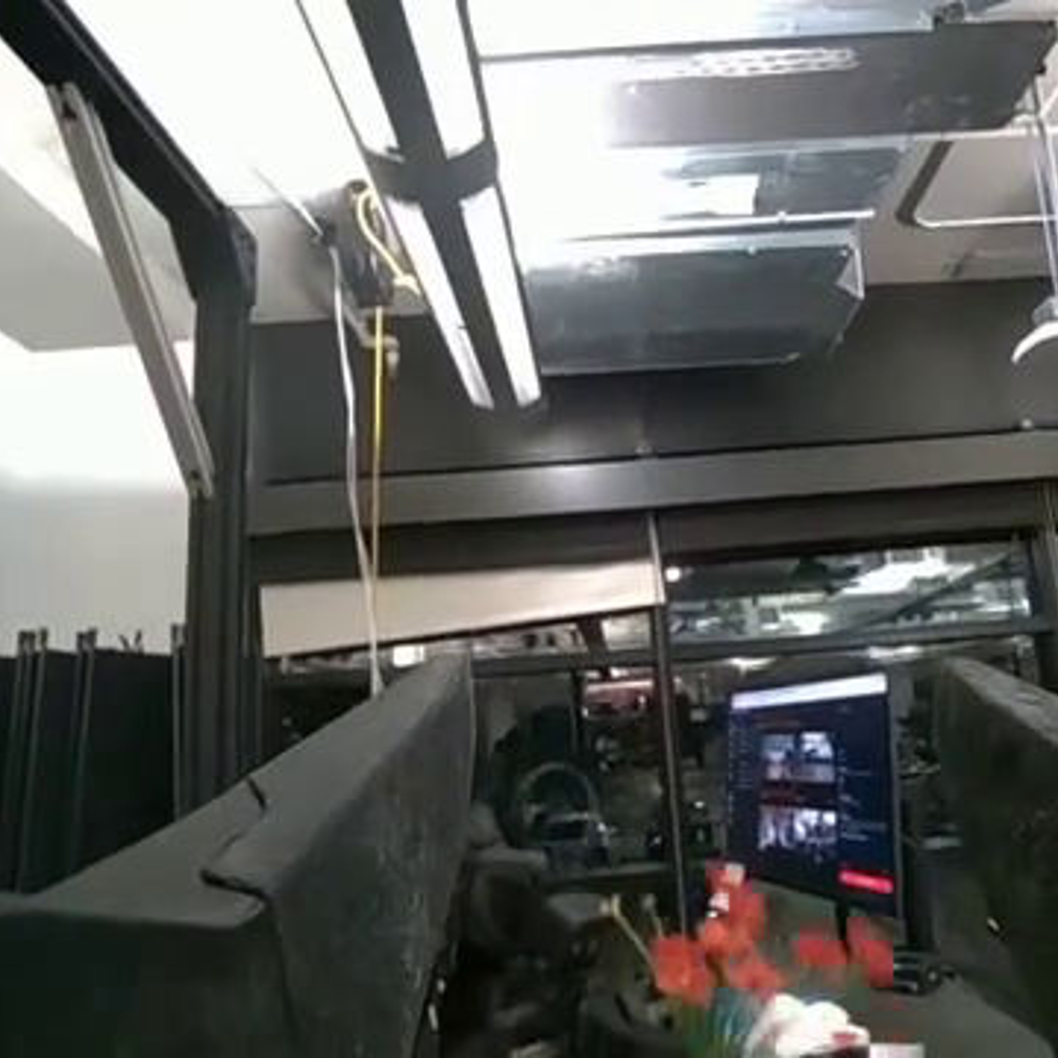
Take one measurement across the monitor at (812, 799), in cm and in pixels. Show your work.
Actual size ≈ 30.9 cm
Endpoints: (811, 893), (814, 679)
Size in pixels = √((814 − 811)² + (893 − 679)²) = 214 px
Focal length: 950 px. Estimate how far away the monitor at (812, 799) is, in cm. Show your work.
Depth = focal length × actual size ÷ size in pixels = 950 × 30.9 ÷ 214 = 137.2 cm
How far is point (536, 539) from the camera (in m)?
3.67
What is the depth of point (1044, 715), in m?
0.09
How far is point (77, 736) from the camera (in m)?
2.55
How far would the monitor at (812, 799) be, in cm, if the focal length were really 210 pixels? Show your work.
Depth = focal length × actual size ÷ size in pixels = 210 × 30.9 ÷ 214 = 30.3 cm
